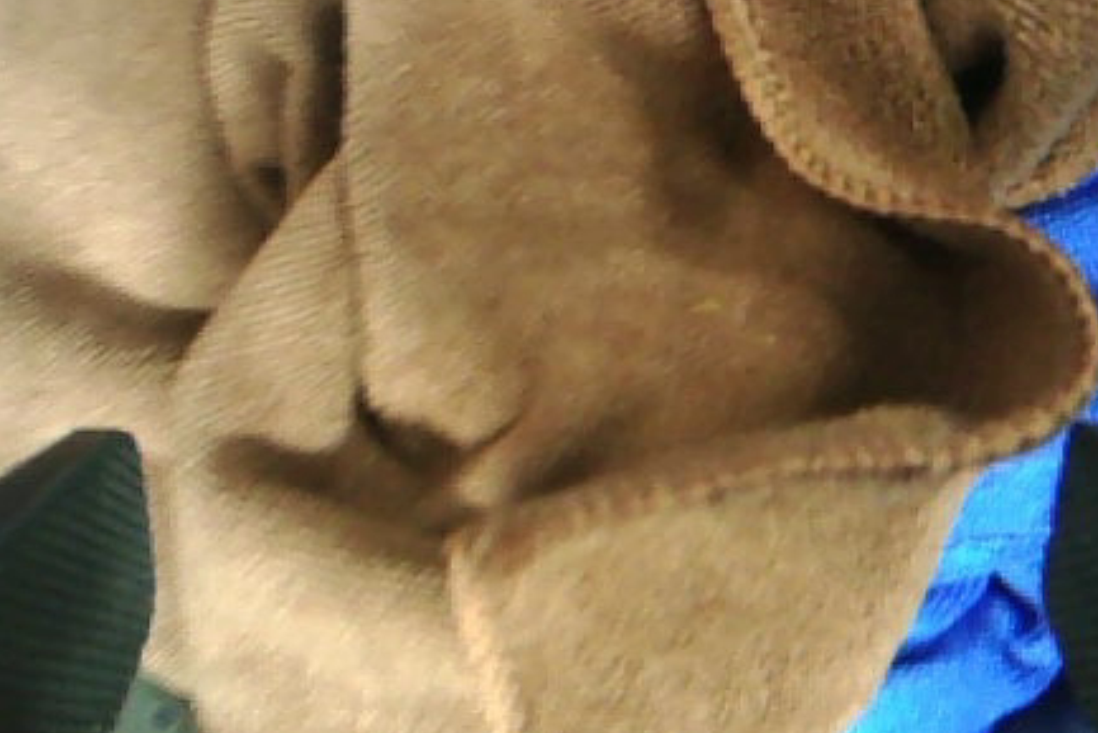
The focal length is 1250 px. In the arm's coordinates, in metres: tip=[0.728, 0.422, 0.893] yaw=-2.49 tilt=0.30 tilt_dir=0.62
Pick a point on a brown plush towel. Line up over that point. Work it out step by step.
Brown plush towel: at (554, 244)
Going straight down, the gripper lands at: (695, 319)
Error right in the image ~ -0.020 m
Error up in the image ~ 0.007 m
Image right, in the arm's axes = (cos(yaw), sin(yaw)) = (cos(-2.49), sin(-2.49)) = (-0.795, -0.606)
Image up, in the arm's axes = (-sin(yaw), cos(yaw)) = (0.606, -0.795)
Move = error right * image right + error up * image up = -0.020 * (-0.795, -0.606) + 0.007 * (0.606, -0.795) = (0.020, 0.007) m
Goal = tip + move = (0.728, 0.422) + (0.020, 0.007) = (0.748, 0.429) m
Distance to move = sqrt(0.020**2 + 0.007**2) = 0.021 m
Already lined up (within 0.02 m)? 0.021 >= 0.02, so no
